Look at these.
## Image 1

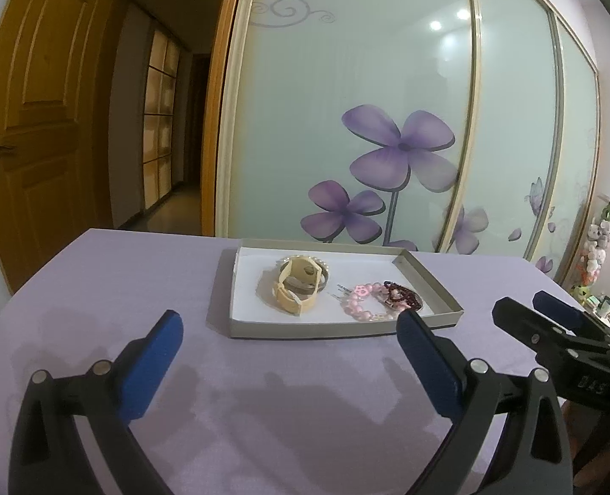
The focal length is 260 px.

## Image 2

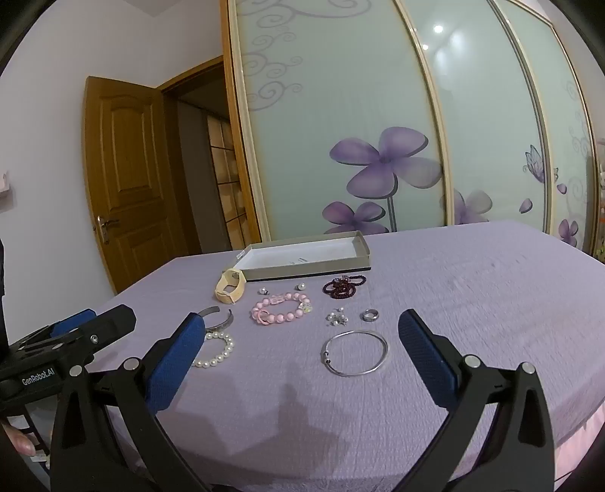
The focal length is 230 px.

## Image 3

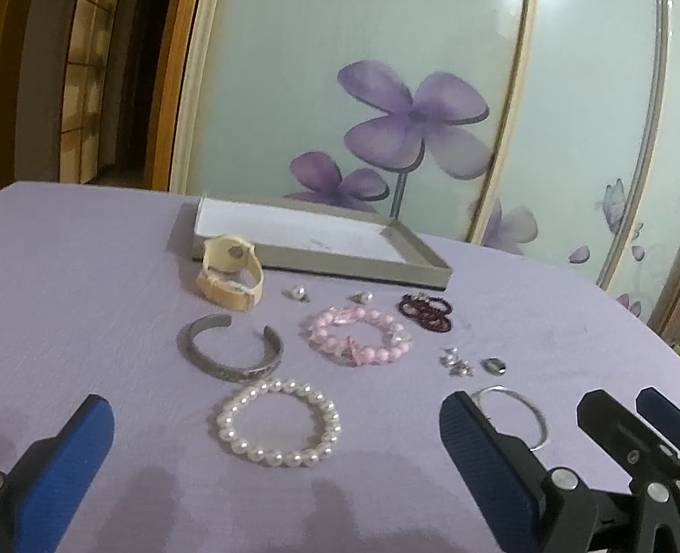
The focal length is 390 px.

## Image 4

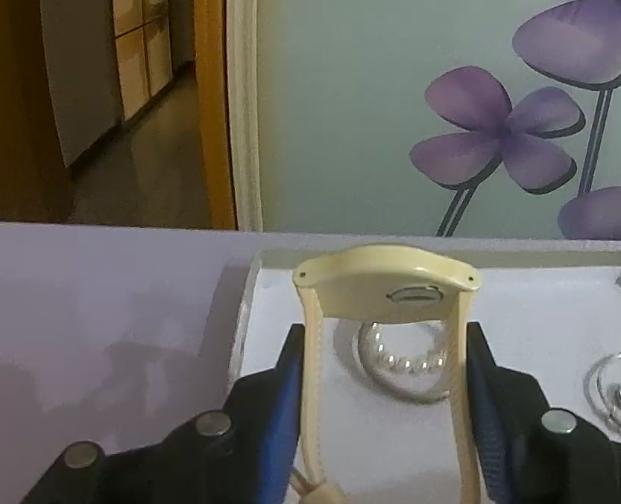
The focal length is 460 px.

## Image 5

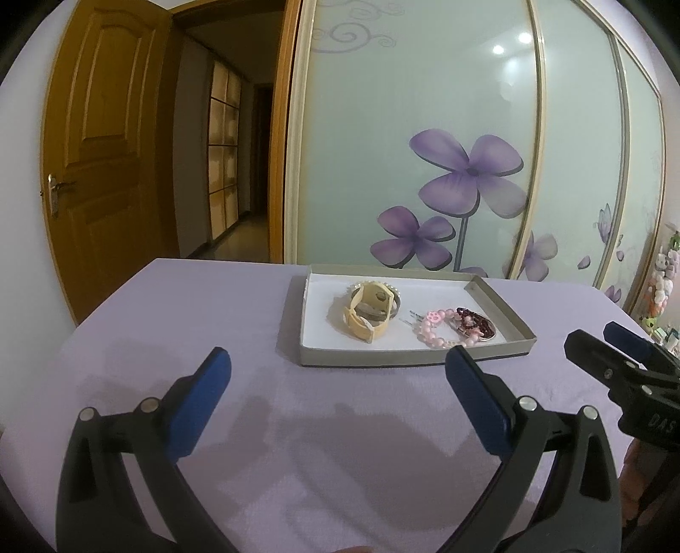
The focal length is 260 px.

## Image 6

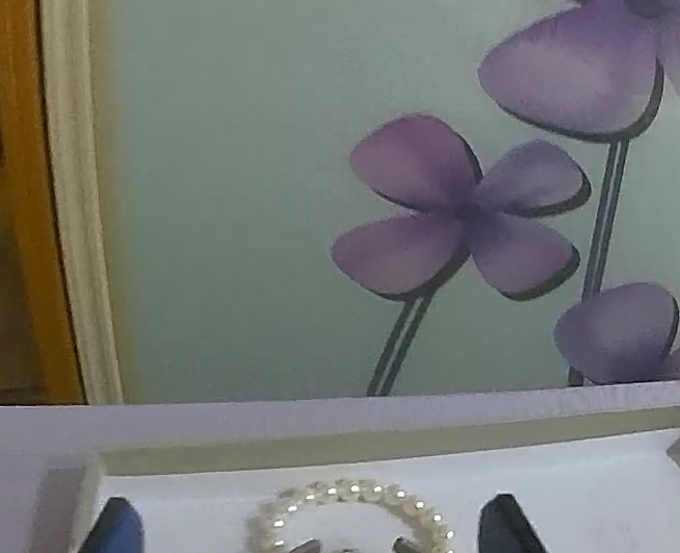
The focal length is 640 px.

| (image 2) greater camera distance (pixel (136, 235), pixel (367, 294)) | Pixel (136, 235) |
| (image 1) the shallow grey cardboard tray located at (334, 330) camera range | 0.261 m |
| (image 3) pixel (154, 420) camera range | 0.186 m |
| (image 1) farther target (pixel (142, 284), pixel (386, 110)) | Pixel (386, 110) |
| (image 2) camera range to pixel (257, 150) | 0.923 m |
